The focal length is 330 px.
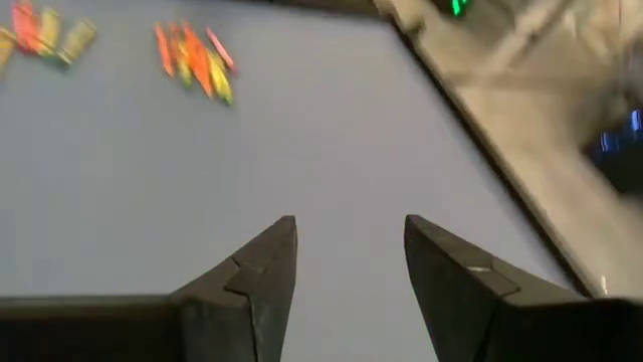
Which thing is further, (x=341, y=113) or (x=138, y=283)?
(x=341, y=113)

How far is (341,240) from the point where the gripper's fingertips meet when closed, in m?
0.234

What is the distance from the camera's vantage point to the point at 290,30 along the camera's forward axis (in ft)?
1.781

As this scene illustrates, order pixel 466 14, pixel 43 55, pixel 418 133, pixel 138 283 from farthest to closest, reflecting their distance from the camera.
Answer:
pixel 466 14
pixel 418 133
pixel 43 55
pixel 138 283

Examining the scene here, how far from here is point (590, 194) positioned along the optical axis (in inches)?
83.02

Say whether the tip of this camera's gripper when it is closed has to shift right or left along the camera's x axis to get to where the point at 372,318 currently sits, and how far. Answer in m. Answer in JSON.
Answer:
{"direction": "right", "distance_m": 0.038}

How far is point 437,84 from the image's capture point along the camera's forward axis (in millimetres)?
579

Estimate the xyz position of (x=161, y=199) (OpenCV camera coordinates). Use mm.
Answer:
(-148, 20, 303)

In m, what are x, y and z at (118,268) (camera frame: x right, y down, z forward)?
(-0.162, 0.073, 0.258)

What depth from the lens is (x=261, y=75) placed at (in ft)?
1.483

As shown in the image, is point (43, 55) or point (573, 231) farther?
point (573, 231)

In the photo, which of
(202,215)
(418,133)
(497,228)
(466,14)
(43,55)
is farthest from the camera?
(466,14)

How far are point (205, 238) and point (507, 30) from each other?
3.647 m

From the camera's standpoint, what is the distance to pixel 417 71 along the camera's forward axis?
0.598m

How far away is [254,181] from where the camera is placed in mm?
348

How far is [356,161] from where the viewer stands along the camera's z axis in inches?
16.25

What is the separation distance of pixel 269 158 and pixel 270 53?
0.663 feet

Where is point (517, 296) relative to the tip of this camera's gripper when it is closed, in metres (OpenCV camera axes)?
(0.025, 0.003, -0.051)

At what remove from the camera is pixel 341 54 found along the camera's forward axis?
54.8 cm

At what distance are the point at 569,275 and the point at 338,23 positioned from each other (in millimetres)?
539

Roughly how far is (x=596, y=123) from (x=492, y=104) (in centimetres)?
115.6

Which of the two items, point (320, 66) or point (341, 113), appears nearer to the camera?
point (341, 113)

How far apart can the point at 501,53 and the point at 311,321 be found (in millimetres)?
3493

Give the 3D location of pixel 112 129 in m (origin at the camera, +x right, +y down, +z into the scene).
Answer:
(-0.213, -0.050, 0.330)

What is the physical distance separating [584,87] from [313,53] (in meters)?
3.810

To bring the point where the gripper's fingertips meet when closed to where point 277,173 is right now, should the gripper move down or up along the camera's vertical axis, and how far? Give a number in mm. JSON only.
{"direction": "up", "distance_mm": 24}

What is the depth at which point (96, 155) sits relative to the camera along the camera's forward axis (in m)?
0.308
